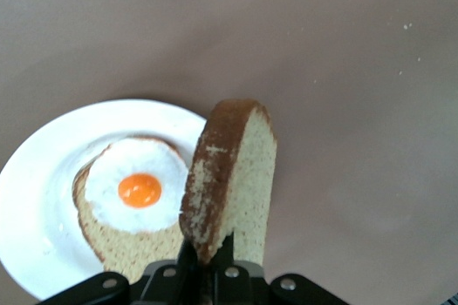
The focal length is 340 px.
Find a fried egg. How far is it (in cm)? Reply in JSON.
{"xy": [135, 182], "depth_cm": 28.2}
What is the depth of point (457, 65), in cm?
38.9
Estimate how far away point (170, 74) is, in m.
0.302
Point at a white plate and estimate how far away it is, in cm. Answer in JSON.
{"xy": [42, 247], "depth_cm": 29.6}
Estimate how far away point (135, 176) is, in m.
0.281
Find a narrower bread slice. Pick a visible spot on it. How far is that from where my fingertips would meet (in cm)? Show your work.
Where the fingertips would meet: pixel (210, 248), depth ~ 16.4 cm
Narrower bread slice: pixel (228, 188), depth ~ 12.7 cm
Forward = object depth - fingertip depth = 12.7 - 16.4 = -3.7 cm
Right of the fingertips ~ 0.9 cm
Down from the fingertips ~ -3.6 cm
Distance = sqrt(forward**2 + right**2 + down**2) = sqrt((-3.7)**2 + 0.9**2 + (-3.6)**2) = 5.2 cm
